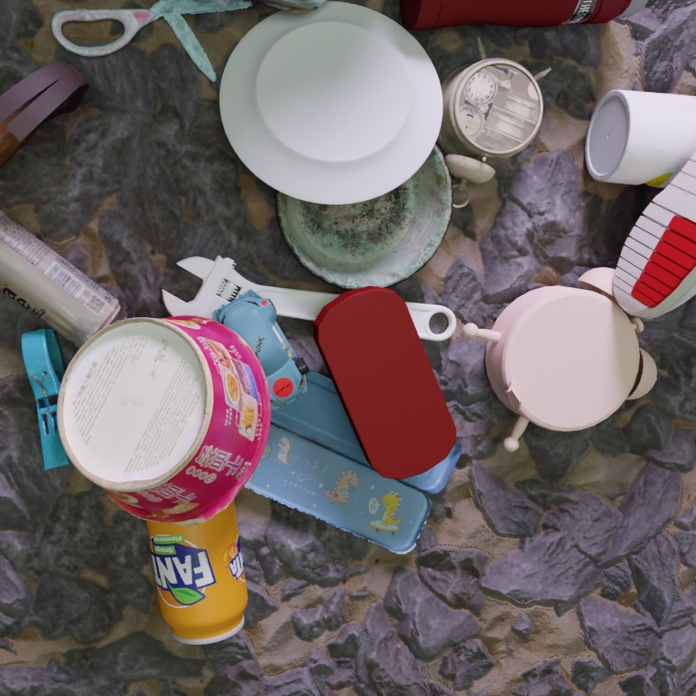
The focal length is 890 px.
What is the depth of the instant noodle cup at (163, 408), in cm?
71.9
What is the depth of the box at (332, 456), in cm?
82.7
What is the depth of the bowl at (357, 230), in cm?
78.3
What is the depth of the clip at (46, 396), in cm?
77.2
